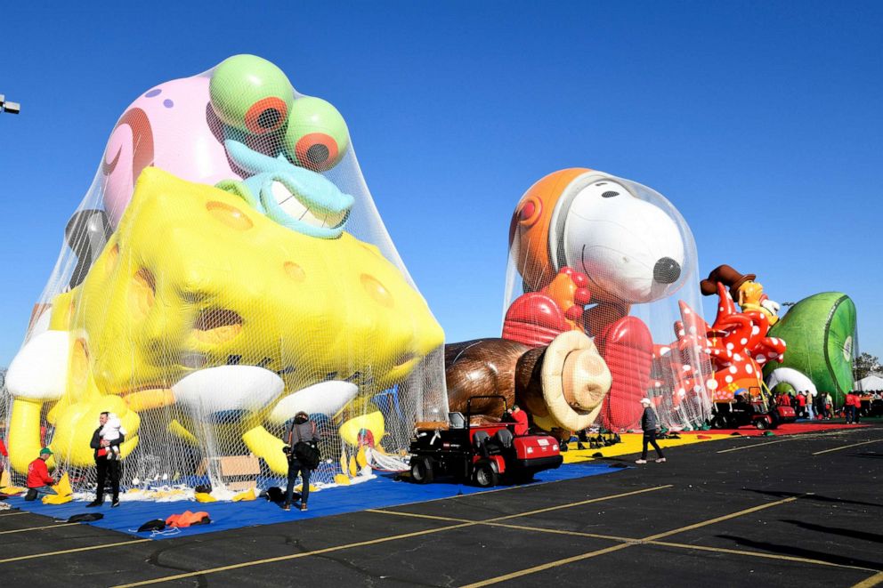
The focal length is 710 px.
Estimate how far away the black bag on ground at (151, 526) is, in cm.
800.0
